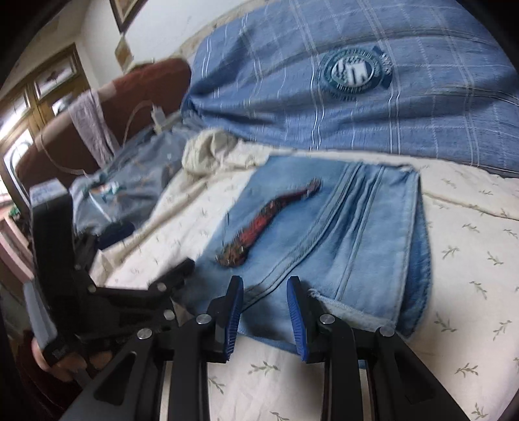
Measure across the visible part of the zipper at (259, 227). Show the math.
True size ≈ 9.5 cm
Opposite edges: (221, 265), (298, 190)
Apparent size = √((298 − 221)² + (265 − 190)²) = 107 px
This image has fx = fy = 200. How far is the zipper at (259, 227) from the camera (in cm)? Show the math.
Distance from the camera = focal length × true size ÷ apparent size = 200 × 9.5 ÷ 107 = 17.8 cm
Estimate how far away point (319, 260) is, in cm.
13.5
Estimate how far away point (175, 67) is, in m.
0.698
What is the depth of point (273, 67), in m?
0.360
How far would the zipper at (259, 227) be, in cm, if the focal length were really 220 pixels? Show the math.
Distance from the camera = focal length × true size ÷ apparent size = 220 × 9.5 ÷ 107 = 19.5 cm
